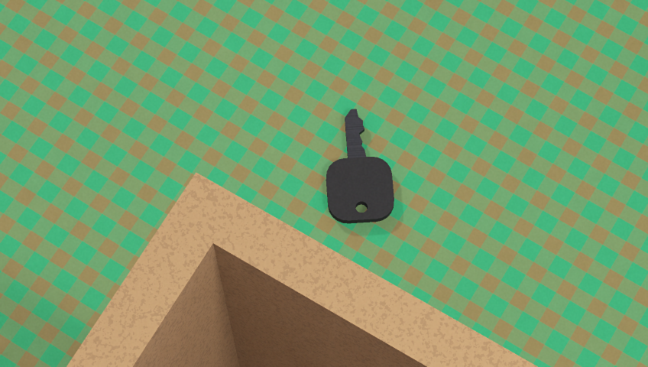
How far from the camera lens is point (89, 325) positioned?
468 mm

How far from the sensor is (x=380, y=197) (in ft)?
1.577

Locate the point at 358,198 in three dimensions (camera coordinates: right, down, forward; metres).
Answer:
(0.011, 0.005, 0.481)

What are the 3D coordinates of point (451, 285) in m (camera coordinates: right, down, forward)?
(0.042, 0.034, 0.474)

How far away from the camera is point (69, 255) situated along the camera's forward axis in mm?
476

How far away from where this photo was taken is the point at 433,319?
0.795ft

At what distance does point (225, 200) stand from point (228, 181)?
0.237m

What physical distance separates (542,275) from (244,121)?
11.4 cm

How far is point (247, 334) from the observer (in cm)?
29.9

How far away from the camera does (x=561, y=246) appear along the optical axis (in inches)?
18.85

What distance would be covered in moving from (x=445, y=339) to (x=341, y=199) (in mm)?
241

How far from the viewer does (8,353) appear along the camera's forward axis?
46.5cm

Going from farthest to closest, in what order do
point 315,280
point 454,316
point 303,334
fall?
1. point 454,316
2. point 303,334
3. point 315,280

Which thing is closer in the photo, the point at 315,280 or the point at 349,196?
the point at 315,280

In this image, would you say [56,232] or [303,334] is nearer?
[303,334]

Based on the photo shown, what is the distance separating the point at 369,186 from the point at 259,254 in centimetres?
23.8

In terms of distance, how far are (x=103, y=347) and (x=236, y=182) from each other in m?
0.247

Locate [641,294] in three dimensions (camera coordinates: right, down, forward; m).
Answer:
(0.105, 0.037, 0.473)

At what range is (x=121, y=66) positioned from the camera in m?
0.500

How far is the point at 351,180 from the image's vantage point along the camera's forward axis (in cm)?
48.3

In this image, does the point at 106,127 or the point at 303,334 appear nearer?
the point at 303,334

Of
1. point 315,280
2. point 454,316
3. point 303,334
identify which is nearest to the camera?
point 315,280
